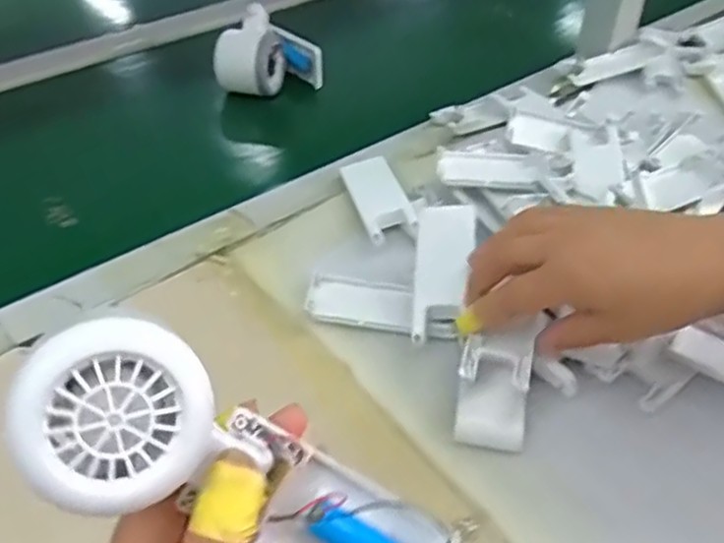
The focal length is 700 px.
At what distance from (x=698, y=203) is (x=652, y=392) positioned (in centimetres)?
17.2

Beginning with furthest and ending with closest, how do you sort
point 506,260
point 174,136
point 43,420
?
point 174,136 > point 506,260 > point 43,420

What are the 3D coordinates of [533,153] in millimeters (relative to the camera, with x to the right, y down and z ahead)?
(134, -92, 545)

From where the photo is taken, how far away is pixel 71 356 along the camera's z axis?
0.657ft

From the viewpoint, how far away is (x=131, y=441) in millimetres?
206

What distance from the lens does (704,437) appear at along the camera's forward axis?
40.3 centimetres

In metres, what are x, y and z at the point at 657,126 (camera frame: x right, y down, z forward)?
(0.247, -0.121, 0.581)

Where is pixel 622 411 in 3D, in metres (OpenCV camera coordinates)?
(0.155, 0.083, 0.413)

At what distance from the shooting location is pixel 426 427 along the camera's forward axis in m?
0.41

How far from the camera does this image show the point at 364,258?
19.41 inches

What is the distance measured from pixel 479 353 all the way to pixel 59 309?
0.28 metres

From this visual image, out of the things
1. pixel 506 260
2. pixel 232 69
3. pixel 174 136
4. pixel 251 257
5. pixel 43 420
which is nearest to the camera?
pixel 43 420

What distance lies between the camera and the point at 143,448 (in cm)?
20.7

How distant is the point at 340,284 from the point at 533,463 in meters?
0.17

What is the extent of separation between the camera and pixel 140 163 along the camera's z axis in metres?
1.23

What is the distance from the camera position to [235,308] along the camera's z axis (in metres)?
0.48

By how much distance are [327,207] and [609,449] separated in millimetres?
263

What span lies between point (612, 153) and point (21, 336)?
44.7 cm

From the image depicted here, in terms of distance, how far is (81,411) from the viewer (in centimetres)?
20.1

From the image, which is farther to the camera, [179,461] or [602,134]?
[602,134]

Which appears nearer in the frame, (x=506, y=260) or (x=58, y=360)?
(x=58, y=360)

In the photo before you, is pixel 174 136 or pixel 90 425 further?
pixel 174 136

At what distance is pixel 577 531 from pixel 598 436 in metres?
0.06
